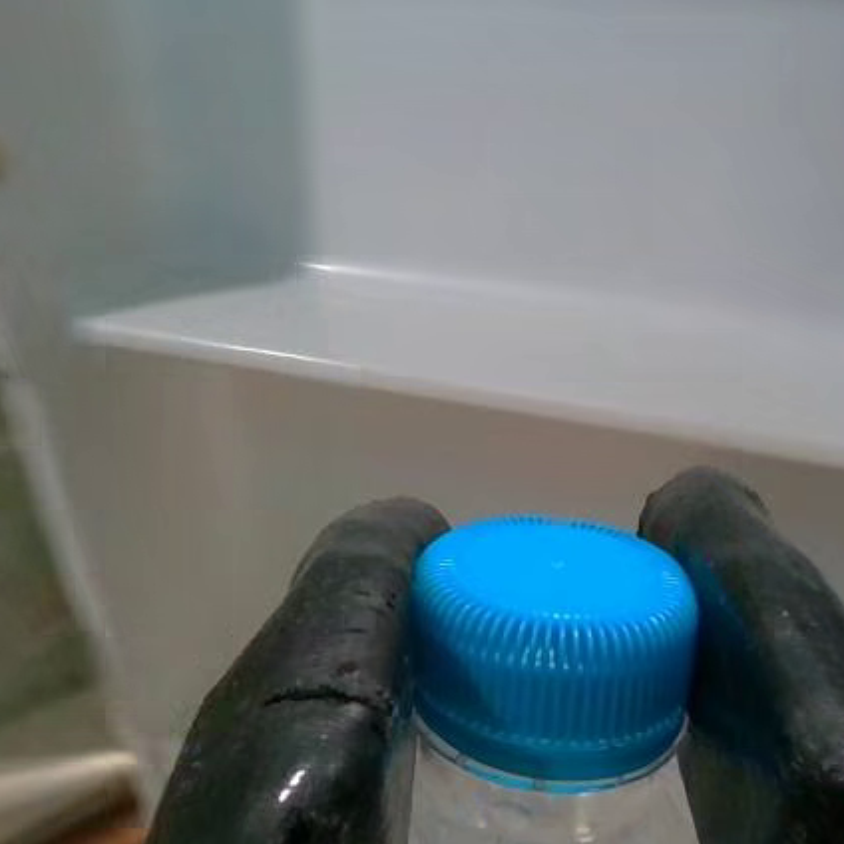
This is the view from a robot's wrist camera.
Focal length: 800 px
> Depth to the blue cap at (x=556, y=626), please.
Approximately 7.0 centimetres.
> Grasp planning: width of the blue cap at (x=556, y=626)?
Roughly 2.6 centimetres.
